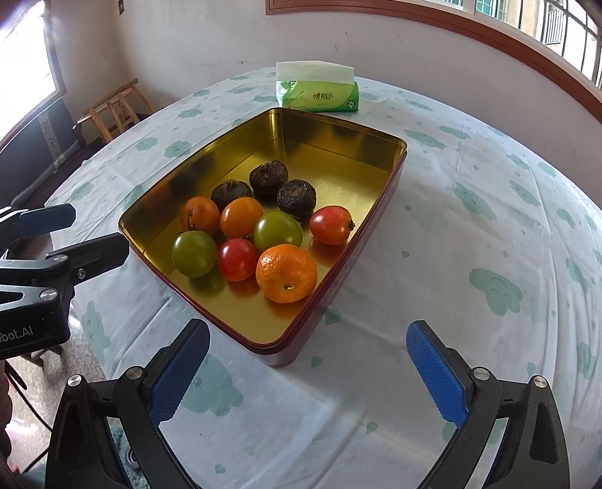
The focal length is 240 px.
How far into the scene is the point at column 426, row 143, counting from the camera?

31.7 cm from the camera.

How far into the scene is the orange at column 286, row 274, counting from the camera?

14.9 cm from the camera.

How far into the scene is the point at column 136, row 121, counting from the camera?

105.5 cm from the camera.

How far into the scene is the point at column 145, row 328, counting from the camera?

16.0 cm from the camera.

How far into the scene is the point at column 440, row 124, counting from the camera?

37.0 cm from the camera.

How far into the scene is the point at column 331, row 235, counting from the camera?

18.4 cm from the camera.

